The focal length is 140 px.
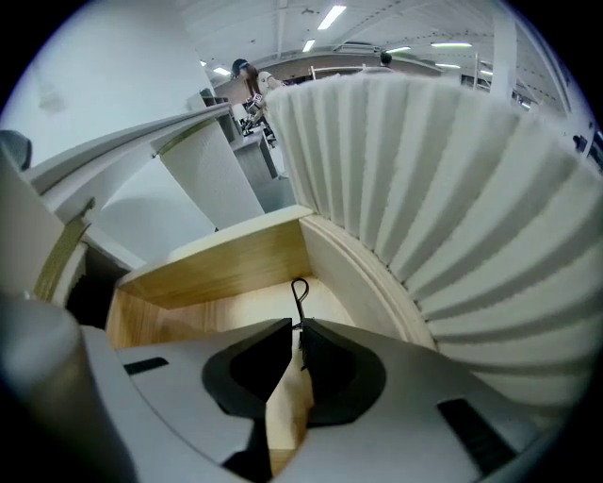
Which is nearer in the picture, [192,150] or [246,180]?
[192,150]

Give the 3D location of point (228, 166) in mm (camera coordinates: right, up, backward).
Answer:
(-297, 346, -523)

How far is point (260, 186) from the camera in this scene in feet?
4.786

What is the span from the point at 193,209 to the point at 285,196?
2.437ft

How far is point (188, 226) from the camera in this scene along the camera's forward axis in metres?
0.735

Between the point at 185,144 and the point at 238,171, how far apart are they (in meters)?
0.278

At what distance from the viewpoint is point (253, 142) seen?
108.0cm

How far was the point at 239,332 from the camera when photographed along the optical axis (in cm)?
7.9

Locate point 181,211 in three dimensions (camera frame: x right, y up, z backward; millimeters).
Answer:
(-687, 213, -687)

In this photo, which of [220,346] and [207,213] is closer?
[220,346]

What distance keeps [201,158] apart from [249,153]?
3.094 feet

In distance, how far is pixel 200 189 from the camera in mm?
487

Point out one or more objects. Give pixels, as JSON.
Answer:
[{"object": "open wooden drawer", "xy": [236, 260]}]

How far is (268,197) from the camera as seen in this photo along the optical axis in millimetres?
1285

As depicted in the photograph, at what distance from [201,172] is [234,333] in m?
0.594

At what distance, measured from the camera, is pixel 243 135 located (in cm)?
145.3

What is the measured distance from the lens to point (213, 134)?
1.285 feet

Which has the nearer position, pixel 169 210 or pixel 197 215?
pixel 169 210
